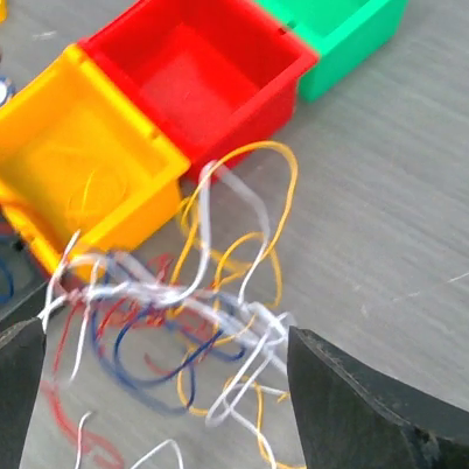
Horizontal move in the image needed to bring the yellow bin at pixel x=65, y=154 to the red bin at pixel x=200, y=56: right.
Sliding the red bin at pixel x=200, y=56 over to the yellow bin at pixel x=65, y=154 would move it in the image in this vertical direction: down.
